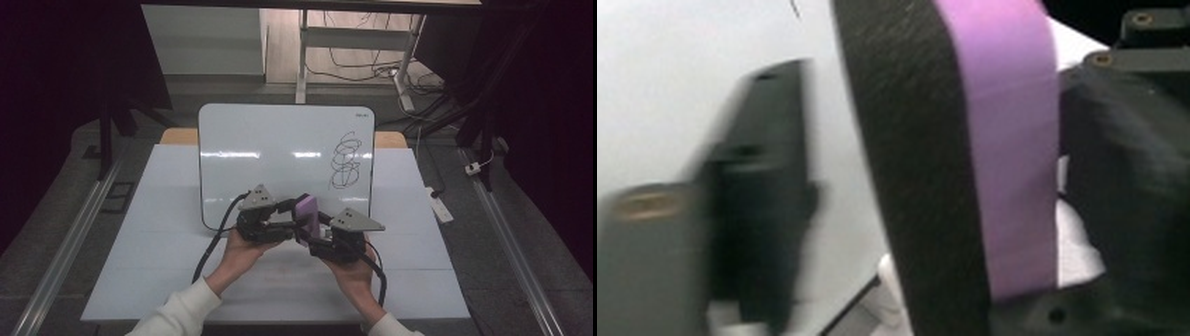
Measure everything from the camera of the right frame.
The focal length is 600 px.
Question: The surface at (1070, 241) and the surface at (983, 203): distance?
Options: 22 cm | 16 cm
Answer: 22 cm

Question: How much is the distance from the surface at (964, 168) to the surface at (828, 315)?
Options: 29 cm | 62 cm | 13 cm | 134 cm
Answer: 13 cm

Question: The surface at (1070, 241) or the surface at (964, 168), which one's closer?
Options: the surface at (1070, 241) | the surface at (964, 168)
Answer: the surface at (964, 168)

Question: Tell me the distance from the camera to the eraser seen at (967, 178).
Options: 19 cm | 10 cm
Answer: 10 cm

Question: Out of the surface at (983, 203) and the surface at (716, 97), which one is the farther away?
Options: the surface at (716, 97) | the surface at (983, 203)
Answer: the surface at (716, 97)

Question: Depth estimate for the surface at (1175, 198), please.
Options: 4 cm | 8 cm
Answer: 8 cm

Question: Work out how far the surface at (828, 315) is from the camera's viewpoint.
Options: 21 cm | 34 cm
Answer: 21 cm

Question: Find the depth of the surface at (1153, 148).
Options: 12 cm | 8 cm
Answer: 8 cm

